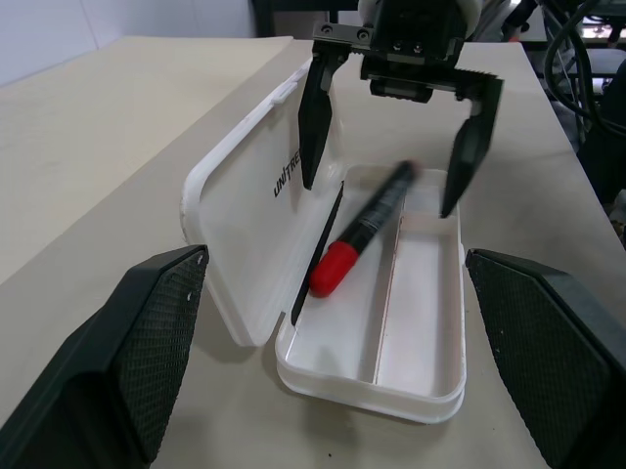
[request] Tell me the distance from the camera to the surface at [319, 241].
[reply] 22.5 cm
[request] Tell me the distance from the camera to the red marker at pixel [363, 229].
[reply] 22.0 cm
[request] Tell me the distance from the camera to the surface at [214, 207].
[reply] 12.7 cm
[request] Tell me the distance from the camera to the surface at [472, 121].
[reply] 18.4 cm
